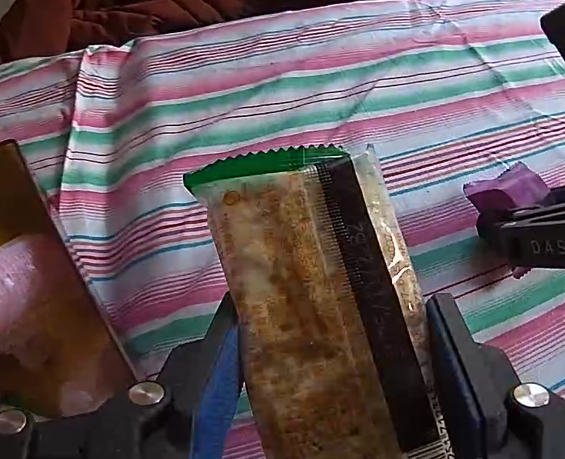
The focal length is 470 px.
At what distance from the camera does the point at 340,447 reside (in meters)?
0.100

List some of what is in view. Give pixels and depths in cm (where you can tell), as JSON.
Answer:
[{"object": "open box", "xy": [68, 320], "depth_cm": 24.5}, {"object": "long clear-wrapped snack bar", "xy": [325, 334]}, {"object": "pink bottle", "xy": [2, 287], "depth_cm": 19.6}]

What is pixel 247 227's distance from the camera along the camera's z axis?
0.114 metres

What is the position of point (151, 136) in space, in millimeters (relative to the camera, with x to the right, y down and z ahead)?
(-95, -65, 328)

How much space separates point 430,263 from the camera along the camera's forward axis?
0.257 meters

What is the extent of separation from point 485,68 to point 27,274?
14.82 inches

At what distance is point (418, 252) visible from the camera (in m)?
0.262

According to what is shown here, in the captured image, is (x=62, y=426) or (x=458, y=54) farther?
(x=458, y=54)

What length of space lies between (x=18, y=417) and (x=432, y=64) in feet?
1.266

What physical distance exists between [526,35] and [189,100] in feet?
1.083

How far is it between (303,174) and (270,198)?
0.010m

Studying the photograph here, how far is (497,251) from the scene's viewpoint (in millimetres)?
257

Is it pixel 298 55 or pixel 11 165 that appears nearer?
pixel 11 165

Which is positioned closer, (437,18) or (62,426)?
(62,426)

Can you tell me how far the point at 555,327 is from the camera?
0.732ft

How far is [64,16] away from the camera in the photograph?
1.597 feet

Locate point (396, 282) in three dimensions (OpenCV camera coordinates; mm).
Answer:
(27, 13, 111)

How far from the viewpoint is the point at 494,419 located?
69 mm
